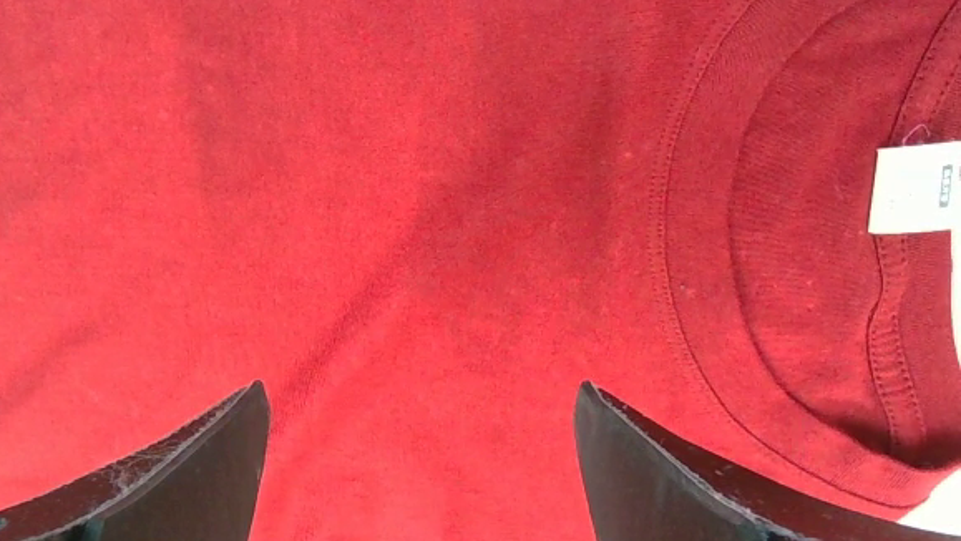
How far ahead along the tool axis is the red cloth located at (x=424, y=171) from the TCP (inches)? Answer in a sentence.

Along the tool axis, the red cloth located at (x=424, y=171) sits beyond the tool tip by 3.6 inches.

